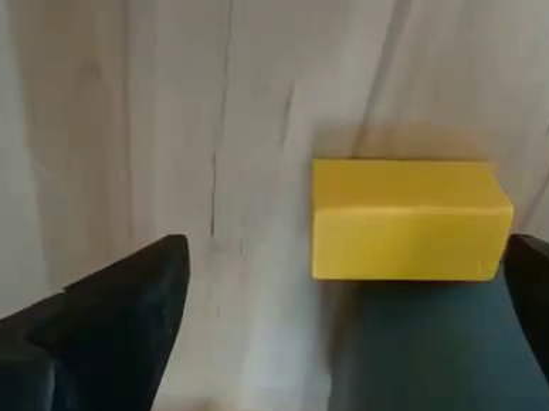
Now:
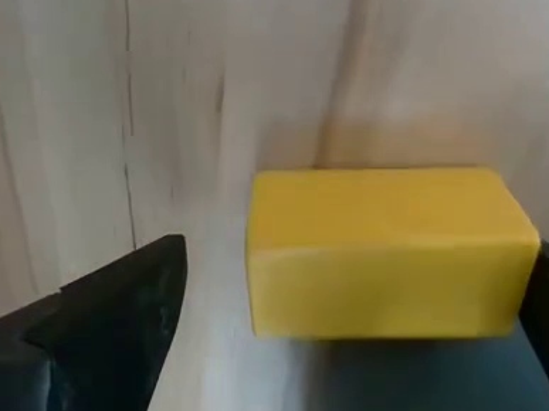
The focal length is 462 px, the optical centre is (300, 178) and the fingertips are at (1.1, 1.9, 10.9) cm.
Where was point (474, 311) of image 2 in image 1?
[466, 261]
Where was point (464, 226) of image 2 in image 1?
[461, 198]
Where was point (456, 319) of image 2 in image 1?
[452, 267]
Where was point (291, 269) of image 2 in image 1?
[339, 225]
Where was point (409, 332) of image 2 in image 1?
[420, 272]
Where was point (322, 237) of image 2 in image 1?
[364, 204]
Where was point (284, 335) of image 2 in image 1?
[333, 276]
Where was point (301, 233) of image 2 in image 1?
[349, 201]
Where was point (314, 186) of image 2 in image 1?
[354, 169]
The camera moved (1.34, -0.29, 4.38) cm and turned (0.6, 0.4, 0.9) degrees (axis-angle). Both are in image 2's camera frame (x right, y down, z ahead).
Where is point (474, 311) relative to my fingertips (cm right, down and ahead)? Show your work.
Match in image 1: (466, 261)
Lens distortion: small
With the camera's turn undone = (466, 261) rotated by (-0.6, -0.4, -0.9) degrees = (464, 263)
Shift in y = 263 - 311 = -48 px
Pixels from centre = 263 - 178 = 85 px
Depth = (focal length * move down - pixels from centre * move ahead) / shift = (462 * (-0.29) - 85 * 4.38) / (-48) = (-133.98 - 372.3) / (-48) = -506.28 / (-48) = 10.5 cm
Right of the camera = (x - centre x) * depth / focal length = (474 - 300) * 10.5 / 462 = 4.0 cm
Down from the camera = (y - centre y) * depth / focal length = (311 - 178) * 10.5 / 462 = 3.0 cm
Offset = (right, down, depth) - fingertips = (4.0, 3.0, 10.5) - (1.1, 1.9, 10.9) = (2.9, 1.1, -0.4) cm
Between the fingers? maybe
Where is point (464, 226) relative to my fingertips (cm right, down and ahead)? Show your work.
Match in image 1: (461, 198)
Lens distortion: small
With the camera's turn undone = (461, 198) rotated by (-0.6, -0.4, -0.9) degrees = (458, 200)
Shift in y = 200 - 226 = -26 px
Pixels from centre = 200 - 178 = 22 px
Depth = (focal length * move down - pixels from centre * move ahead) / shift = (462 * (-0.29) - 22 * 4.38) / (-26) = (-133.98 - 96.36) / (-26) = -230.34 / (-26) = 8.9 cm
Right of the camera = (x - centre x) * depth / focal length = (464 - 300) * 8.9 / 462 = 3.2 cm
Down from the camera = (y - centre y) * depth / focal length = (226 - 178) * 8.9 / 462 = 0.9 cm
Offset = (right, down, depth) - fingertips = (3.2, 0.9, 8.9) - (1.1, 1.9, 10.9) = (2.1, -1.0, -2.0) cm
Between the fingers? maybe
